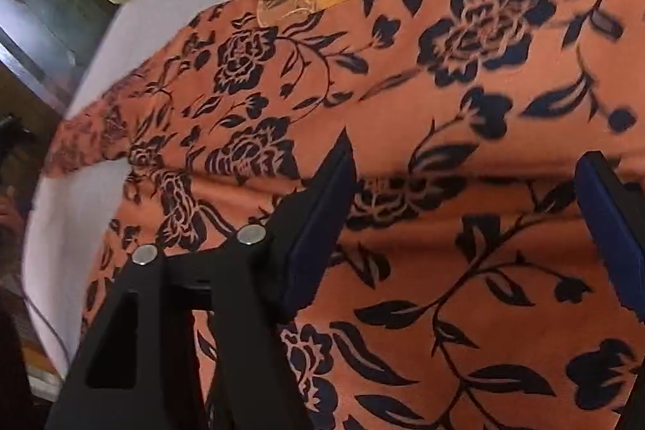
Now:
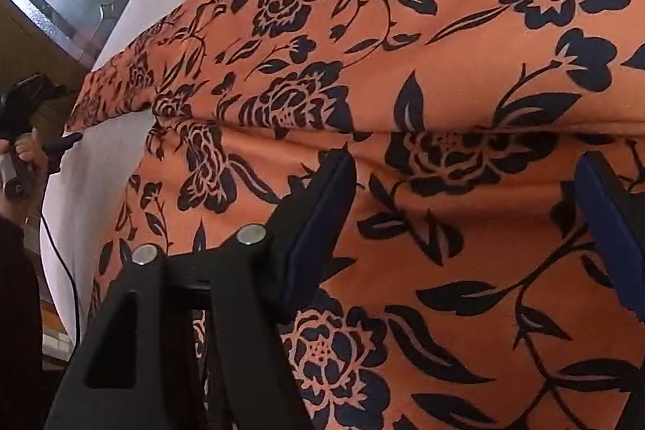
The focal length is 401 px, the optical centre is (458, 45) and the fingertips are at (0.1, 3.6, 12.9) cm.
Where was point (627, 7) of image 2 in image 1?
[524, 64]
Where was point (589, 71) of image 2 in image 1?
[487, 123]
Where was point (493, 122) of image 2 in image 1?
[408, 169]
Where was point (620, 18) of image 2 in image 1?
[517, 74]
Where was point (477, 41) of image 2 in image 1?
[399, 98]
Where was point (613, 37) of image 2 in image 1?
[510, 91]
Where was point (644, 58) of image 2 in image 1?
[537, 109]
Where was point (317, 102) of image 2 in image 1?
[269, 154]
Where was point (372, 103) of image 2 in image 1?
[314, 154]
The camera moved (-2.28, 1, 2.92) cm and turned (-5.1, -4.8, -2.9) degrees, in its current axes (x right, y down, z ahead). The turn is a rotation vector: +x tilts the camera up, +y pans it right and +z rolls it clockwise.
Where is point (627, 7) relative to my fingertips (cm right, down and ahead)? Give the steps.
Same point in image 1: (524, 64)
Lens distortion: too large to triangulate
Estimated depth ≈ 15.4 cm
Right of the camera ≈ 6.9 cm
Down from the camera ≈ -1.6 cm
From the fingertips = (right, down, depth) - fingertips = (6.9, -1.6, 15.4) - (0.1, 3.6, 12.9) = (6.8, -5.2, 2.5) cm
Between the fingers? no
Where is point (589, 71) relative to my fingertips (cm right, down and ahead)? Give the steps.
Same point in image 1: (487, 123)
Lens distortion: small
With the camera's turn undone = (487, 123) rotated by (5.1, 4.8, 2.9) degrees = (517, 89)
Shift in x = 517 - 589 = -72 px
Pixels from centre = 517 - 458 = 59 px
Depth = (focal length · move right - pixels from centre · move ahead) / shift = (401 · (-2.28) - 59 · 2.92) / (-72) = (-914.28 - 172.28) / (-72) = -1086.56 / (-72) = 15.1 cm
Right of the camera ≈ 5.1 cm
Down from the camera ≈ 1.0 cm
From the fingertips = (right, down, depth) - fingertips = (5.1, 1.0, 15.1) - (0.1, 3.6, 12.9) = (5.0, -2.6, 2.2) cm
Between the fingers? no
